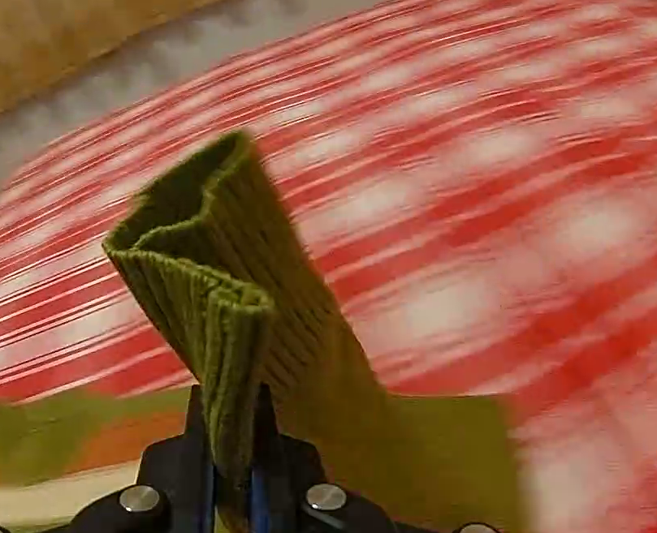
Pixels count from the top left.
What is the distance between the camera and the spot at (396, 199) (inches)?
19.8
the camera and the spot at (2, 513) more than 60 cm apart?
nope
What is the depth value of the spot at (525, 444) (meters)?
0.269
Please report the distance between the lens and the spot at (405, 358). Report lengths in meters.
0.349
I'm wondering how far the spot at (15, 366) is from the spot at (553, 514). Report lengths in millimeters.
521
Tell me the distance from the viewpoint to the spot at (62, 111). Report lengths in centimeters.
189.6
